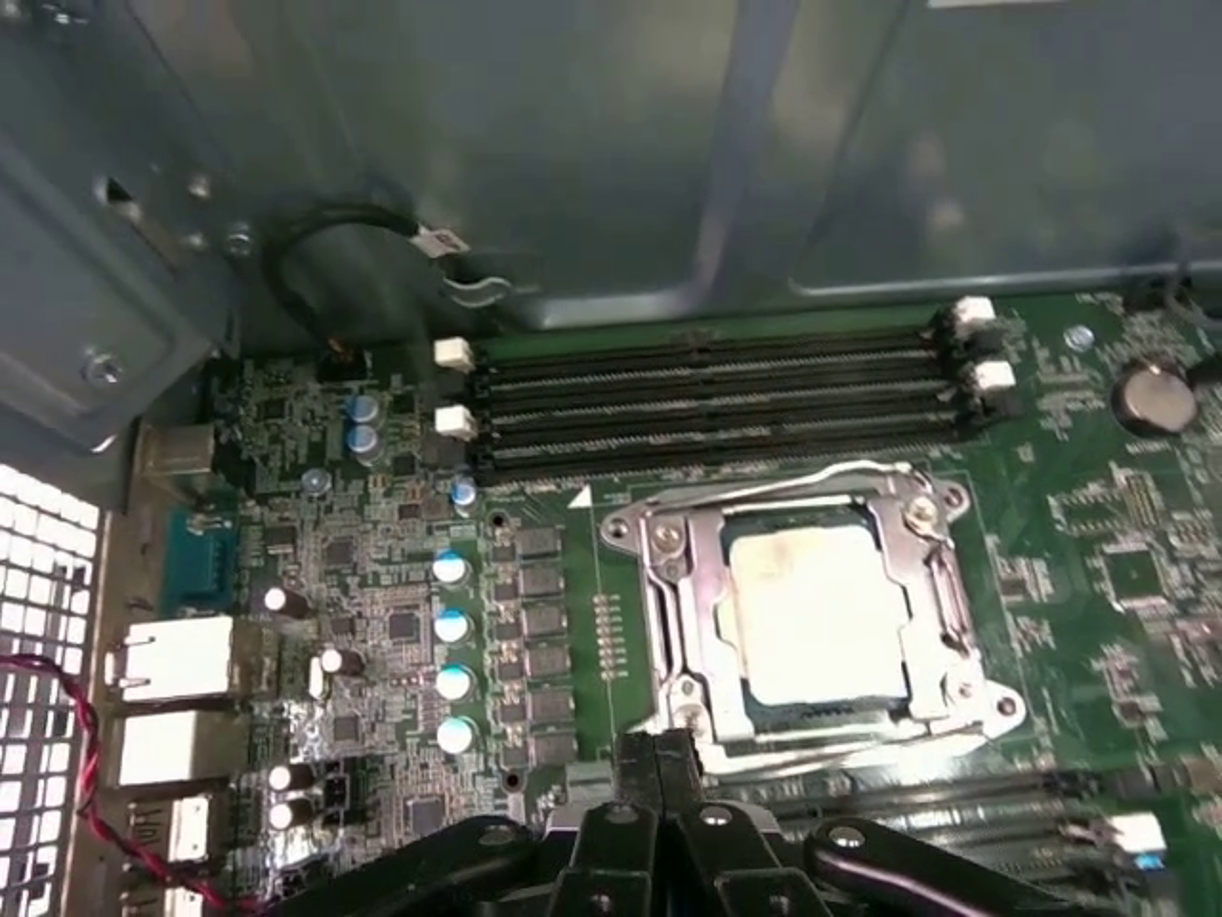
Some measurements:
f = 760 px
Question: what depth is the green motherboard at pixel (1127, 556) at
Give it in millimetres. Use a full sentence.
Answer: The green motherboard at pixel (1127, 556) lies at roughly 208 mm from the camera.

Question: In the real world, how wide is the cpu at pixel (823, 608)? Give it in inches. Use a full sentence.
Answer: A grasp on the cpu at pixel (823, 608) requires a jaw opening of about 1.9 in.

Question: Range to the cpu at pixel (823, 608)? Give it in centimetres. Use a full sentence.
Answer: Along the camera's viewing axis, the cpu at pixel (823, 608) is 19.4 cm out.

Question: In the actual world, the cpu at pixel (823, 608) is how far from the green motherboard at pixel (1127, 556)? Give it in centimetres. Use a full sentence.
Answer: A straight line from the cpu at pixel (823, 608) to the green motherboard at pixel (1127, 556) would be 9.1 cm long.

